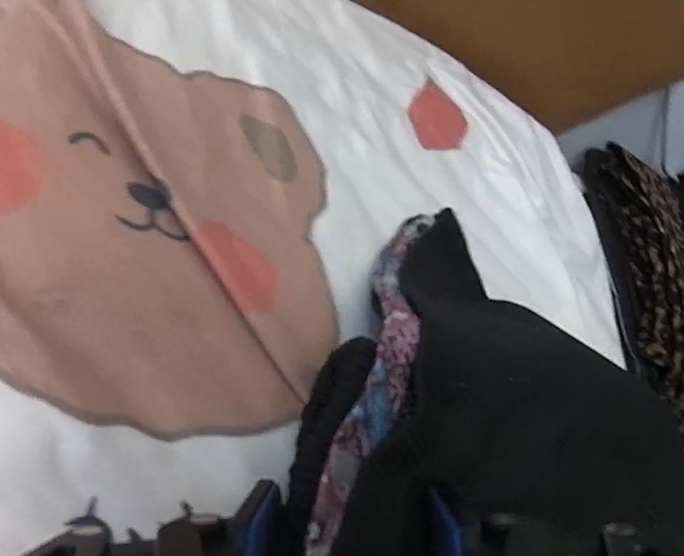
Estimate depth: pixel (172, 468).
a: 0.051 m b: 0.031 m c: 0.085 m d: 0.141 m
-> d
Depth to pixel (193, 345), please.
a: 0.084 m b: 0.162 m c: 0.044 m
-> b
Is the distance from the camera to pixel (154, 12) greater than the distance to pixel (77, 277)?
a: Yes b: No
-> a
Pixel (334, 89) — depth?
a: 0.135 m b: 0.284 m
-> b
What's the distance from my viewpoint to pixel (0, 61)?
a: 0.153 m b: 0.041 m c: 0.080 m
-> a
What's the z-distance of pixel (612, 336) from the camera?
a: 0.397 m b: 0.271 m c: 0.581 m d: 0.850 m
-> a
